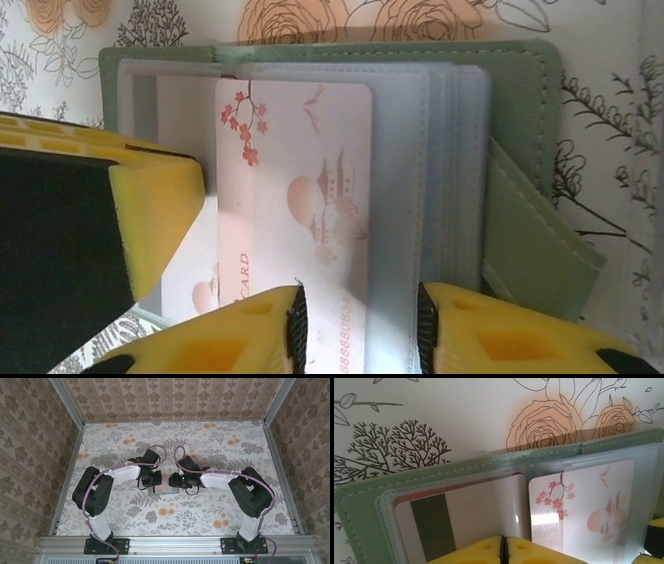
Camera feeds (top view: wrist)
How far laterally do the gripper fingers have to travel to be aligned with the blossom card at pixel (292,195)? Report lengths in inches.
left by 0.7 in
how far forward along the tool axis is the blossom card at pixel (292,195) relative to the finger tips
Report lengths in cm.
2.3 cm
